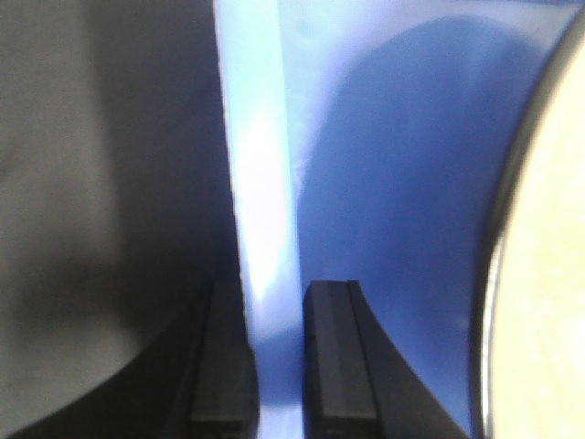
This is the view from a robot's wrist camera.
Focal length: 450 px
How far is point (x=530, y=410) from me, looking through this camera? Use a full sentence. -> The estimated depth of point (x=530, y=410) from the camera is 0.135 meters.
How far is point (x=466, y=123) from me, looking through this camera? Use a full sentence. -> The estimated depth of point (x=466, y=123) from the camera is 0.183 meters.
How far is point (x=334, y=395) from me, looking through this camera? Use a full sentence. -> The estimated depth of point (x=334, y=395) from the camera is 0.073 meters.
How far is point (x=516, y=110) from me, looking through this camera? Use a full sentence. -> The estimated depth of point (x=516, y=110) from the camera is 0.185 meters.
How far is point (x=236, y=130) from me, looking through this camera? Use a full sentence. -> The estimated depth of point (x=236, y=130) from the camera is 0.089 meters.
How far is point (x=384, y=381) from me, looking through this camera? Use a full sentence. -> The estimated depth of point (x=384, y=381) from the camera is 0.076 meters.
